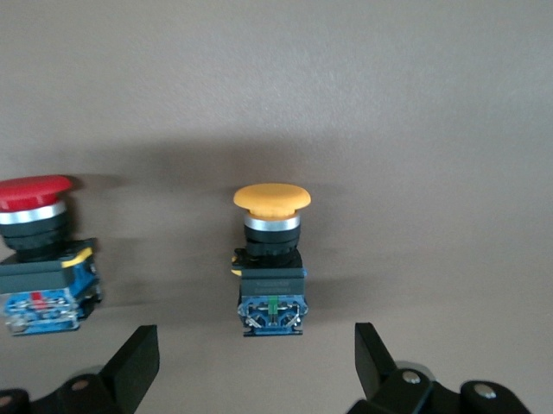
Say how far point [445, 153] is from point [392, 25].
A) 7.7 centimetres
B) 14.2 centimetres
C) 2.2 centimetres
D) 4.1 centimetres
A
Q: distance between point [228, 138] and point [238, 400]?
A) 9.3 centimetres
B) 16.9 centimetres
B
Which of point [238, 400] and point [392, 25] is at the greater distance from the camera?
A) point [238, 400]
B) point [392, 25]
A
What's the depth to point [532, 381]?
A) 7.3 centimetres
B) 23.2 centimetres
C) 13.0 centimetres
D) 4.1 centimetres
B
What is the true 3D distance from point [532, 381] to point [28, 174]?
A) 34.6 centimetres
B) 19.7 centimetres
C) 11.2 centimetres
A
